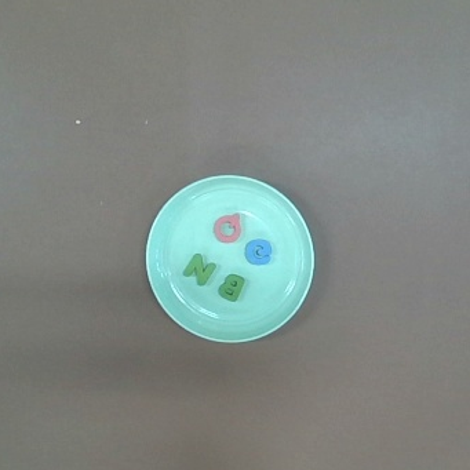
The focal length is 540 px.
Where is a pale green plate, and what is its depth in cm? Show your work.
Pixel: (232, 277)
Edges: (170, 199), (288, 317)
Size in the image = √((288 − 170)² + (317 − 199)²) = 167 px
Real size ≈ 19.7 cm
Depth = focal length × real size / size in the image = 540 × 19.7 / 167 = 63.7 cm
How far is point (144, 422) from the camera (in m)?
0.699
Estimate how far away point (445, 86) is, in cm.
60.8
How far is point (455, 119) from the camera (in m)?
0.615
